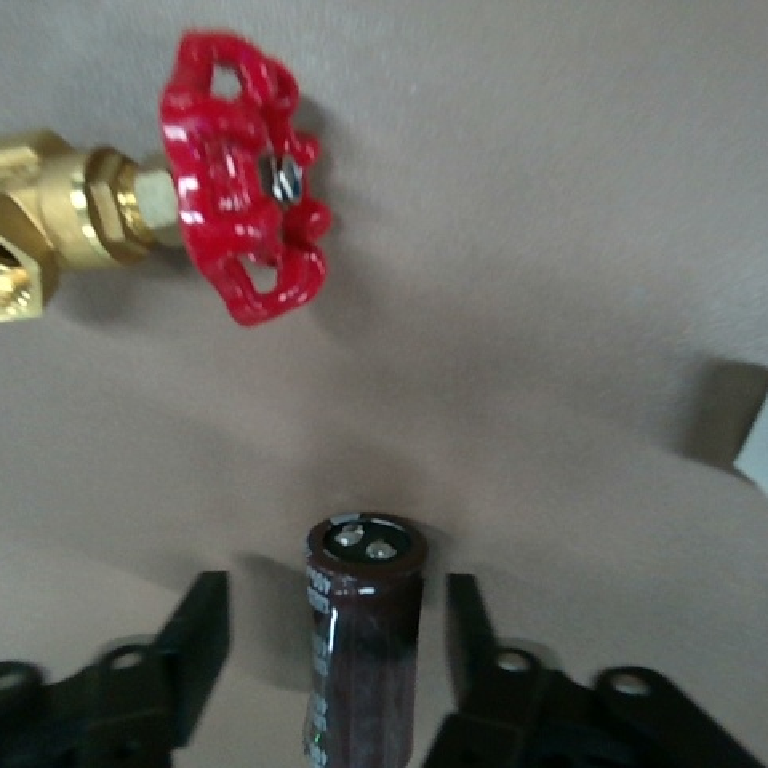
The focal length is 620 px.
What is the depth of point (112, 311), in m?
0.15
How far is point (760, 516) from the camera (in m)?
0.15
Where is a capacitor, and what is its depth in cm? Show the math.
Location: (362, 632)
Edge pixels: (313, 639), (417, 640)
Apparent span = √((417 − 313)² + (640 − 639)²) = 104 px
True span ≈ 2.4 cm
Depth = focal length × true span / apparent span = 620 × 2.4 / 104 = 14.3 cm
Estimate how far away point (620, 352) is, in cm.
14.5
